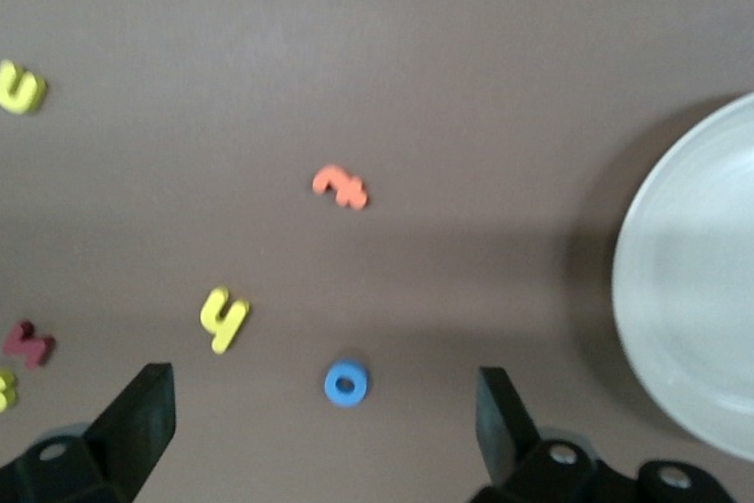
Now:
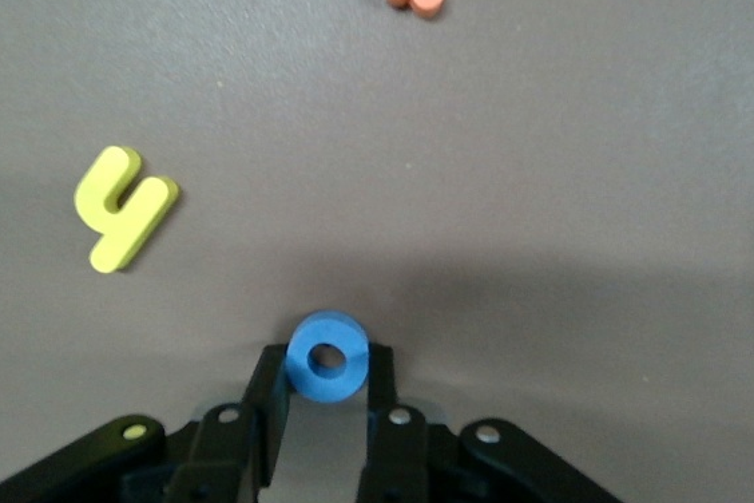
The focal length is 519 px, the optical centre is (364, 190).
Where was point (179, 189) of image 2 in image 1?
[250, 304]
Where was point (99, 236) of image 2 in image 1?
[214, 335]
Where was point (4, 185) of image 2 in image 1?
[162, 312]
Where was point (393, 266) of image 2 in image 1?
[362, 331]
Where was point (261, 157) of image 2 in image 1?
[288, 284]
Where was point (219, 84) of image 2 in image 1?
[263, 251]
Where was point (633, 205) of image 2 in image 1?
[480, 287]
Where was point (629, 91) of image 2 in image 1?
[469, 230]
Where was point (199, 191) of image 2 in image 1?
[259, 304]
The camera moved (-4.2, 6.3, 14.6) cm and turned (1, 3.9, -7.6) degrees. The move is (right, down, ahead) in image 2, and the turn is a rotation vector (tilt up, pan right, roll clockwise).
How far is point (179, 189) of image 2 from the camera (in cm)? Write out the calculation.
Same point in image 1: (250, 304)
Lens distortion: small
Without the rotation = (250, 304) rotated by (-1, -3.9, 7.6) degrees = (197, 297)
Shift in y = 297 - 189 = 108 px
Pixels from centre = 297 - 190 = 107 px
Depth = (focal length × move down - pixels from centre × move ahead) / shift = (519 × 6.3 - 107 × 14.6) / 108 = (3269.7 - 1562.2) / 108 = 1707.5 / 108 = 15.8 cm
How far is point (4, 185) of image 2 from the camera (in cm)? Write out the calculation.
Same point in image 1: (162, 312)
Lens distortion: small
Without the rotation = (162, 312) rotated by (-1, -3.9, 7.6) degrees = (104, 294)
Shift in y = 294 - 185 = 109 px
Pixels from centre = 294 - 190 = 104 px
Depth = (focal length × move down - pixels from centre × move ahead) / shift = (519 × 6.3 - 104 × 14.6) / 109 = (3269.7 - 1518.4) / 109 = 1751.3 / 109 = 16.1 cm
